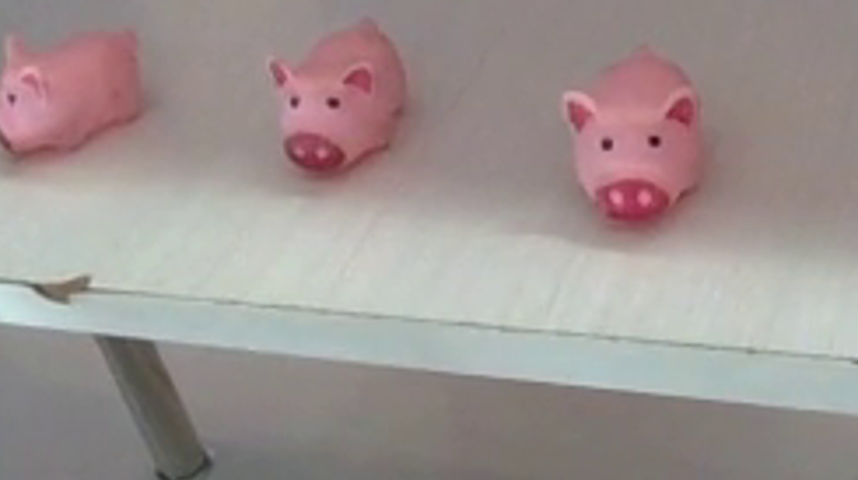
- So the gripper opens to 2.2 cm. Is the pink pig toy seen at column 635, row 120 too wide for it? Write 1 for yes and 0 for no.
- 1
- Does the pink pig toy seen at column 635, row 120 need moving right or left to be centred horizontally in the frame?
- left
